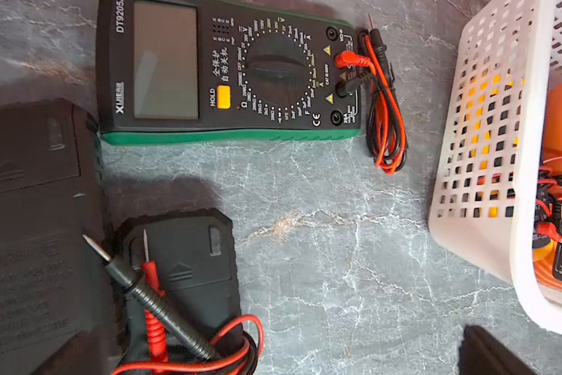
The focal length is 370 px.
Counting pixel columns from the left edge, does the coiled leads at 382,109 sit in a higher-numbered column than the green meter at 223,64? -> Yes.
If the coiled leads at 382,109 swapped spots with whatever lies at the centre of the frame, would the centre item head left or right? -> Right.
